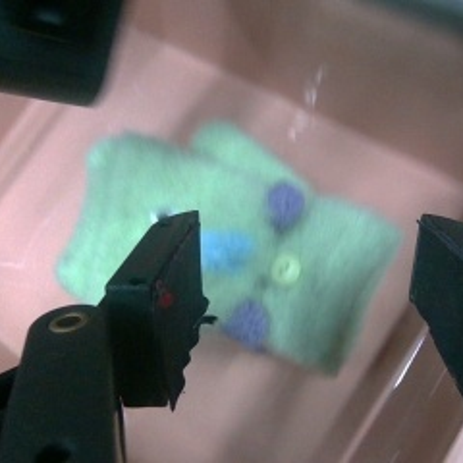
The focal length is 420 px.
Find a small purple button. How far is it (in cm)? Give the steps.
Position in the image: (286, 197)
Opposite edges: (285, 182), (285, 230)
Size in the image = 230 - 182 = 48 px
Real size ≈ 1.8 cm
Distance = focal length · real size / size in the image = 420 · 1.8 / 48 = 15.8 cm
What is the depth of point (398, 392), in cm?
16.1
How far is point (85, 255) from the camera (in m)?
0.150
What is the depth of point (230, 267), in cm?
14.4
